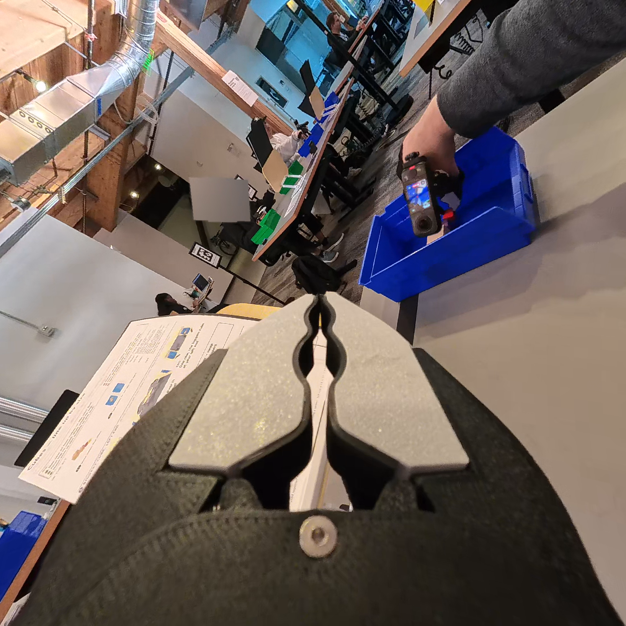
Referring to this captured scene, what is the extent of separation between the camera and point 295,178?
9.441 feet

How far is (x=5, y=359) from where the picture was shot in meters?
3.438

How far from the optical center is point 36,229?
13.068 feet

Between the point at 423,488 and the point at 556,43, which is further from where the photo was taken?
the point at 556,43

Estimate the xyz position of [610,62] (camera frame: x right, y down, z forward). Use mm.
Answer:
(1400, -1175, 1441)

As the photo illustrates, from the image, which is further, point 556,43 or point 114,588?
point 556,43

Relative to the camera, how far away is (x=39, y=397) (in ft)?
11.347

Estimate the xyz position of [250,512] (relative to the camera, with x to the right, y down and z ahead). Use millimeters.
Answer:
(-10, 34, 51)

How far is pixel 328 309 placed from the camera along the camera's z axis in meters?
0.114

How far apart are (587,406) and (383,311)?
418mm

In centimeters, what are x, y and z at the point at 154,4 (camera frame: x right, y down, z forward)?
(-159.1, -310.1, 324.8)

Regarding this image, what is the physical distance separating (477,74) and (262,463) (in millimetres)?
520

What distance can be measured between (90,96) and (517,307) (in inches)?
166.81

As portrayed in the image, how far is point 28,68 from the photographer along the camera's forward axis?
341.1cm

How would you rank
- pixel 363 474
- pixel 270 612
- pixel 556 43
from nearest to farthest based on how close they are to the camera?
pixel 270 612, pixel 363 474, pixel 556 43

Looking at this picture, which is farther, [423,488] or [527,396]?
[527,396]

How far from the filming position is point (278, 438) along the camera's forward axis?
0.067 meters

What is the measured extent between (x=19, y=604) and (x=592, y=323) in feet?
10.728

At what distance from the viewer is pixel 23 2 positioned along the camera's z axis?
9.436ft

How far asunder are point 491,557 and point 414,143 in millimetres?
566

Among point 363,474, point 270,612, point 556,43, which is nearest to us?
point 270,612

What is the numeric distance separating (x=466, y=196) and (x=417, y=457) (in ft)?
2.239

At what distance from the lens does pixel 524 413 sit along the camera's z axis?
34.8 centimetres
